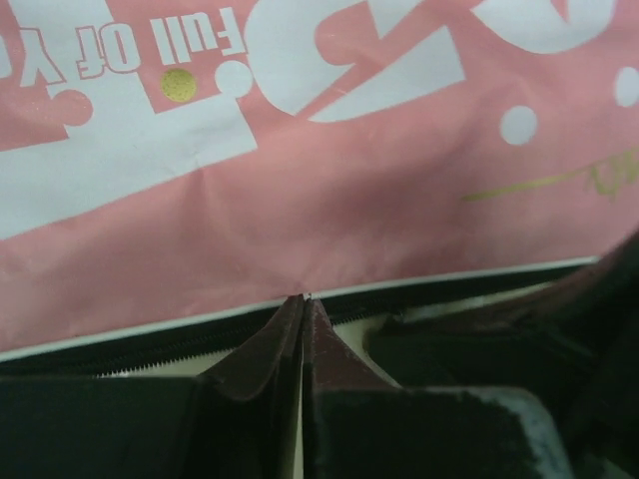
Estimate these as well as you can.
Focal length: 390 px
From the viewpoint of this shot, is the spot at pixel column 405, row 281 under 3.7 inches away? no
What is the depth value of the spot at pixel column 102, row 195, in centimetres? 13.9
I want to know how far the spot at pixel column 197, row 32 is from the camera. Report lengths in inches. 5.8
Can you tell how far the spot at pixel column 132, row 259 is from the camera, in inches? 5.6
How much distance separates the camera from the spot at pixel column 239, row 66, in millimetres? 151
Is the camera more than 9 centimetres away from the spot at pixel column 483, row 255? yes
